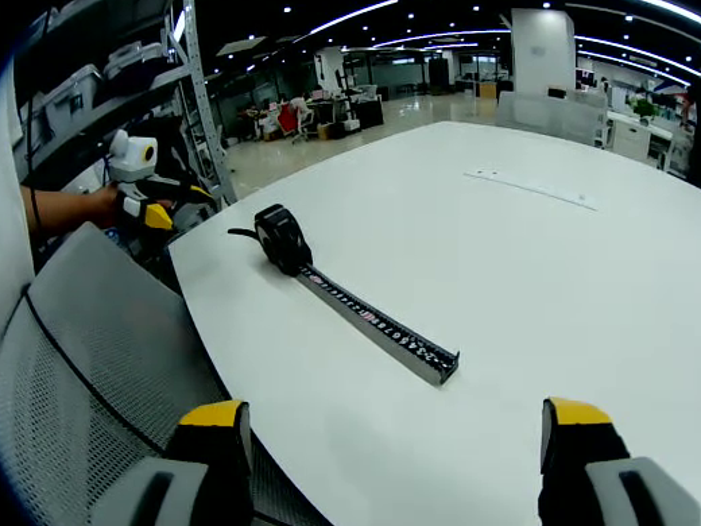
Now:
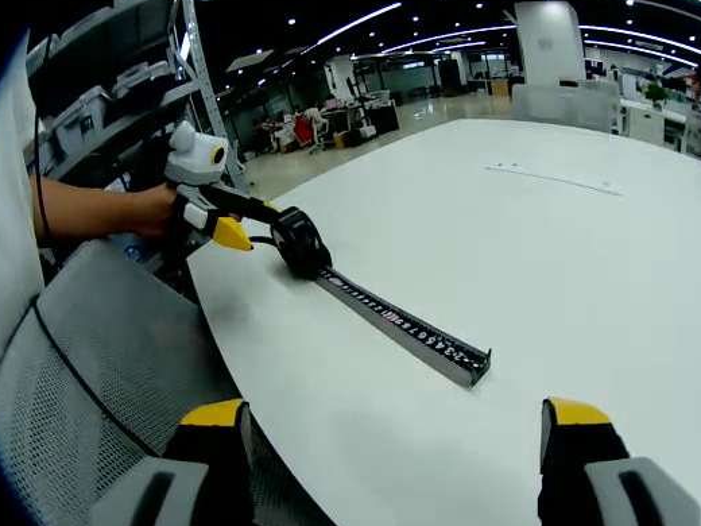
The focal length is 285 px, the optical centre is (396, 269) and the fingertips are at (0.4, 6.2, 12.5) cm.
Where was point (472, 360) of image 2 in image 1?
[441, 360]
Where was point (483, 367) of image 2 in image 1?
[451, 368]
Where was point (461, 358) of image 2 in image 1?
[432, 358]
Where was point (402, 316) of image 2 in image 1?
[378, 316]
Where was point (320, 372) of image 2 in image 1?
[300, 367]
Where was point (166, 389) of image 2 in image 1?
[149, 376]
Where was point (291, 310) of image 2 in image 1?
[273, 305]
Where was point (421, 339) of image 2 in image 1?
[395, 338]
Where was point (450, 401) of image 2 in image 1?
[422, 399]
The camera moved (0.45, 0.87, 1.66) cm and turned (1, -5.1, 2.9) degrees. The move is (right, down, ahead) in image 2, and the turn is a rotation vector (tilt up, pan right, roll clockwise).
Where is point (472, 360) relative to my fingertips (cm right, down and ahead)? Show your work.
In image 1: (441, 360)
Lens distortion: small
Corrected for the turn = (441, 360) rotated by (-1, 5.1, -2.9) degrees = (473, 364)
Parallax in y = 364 - 360 = 4 px, too small to triangulate
Estimated depth ≈ 20.6 cm
Right of the camera ≈ 5.8 cm
Down from the camera ≈ 6.9 cm
From the fingertips = (right, down, depth) - fingertips = (5.8, 6.9, 20.6) - (0.4, 6.2, 12.5) = (5.4, 0.7, 8.1) cm
If I closed now, would that point be between the fingertips? no
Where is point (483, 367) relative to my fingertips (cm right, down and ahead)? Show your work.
In image 1: (451, 368)
Lens distortion: small
Corrected for the turn = (451, 368) rotated by (-1, 5.1, -2.9) degrees = (484, 372)
Parallax in y = 372 - 367 = 5 px, too small to triangulate
Estimated depth ≈ 20.1 cm
Right of the camera ≈ 6.6 cm
Down from the camera ≈ 7.4 cm
From the fingertips = (right, down, depth) - fingertips = (6.6, 7.4, 20.1) - (0.4, 6.2, 12.5) = (6.2, 1.2, 7.6) cm
If I closed now, would that point be between the fingertips? no
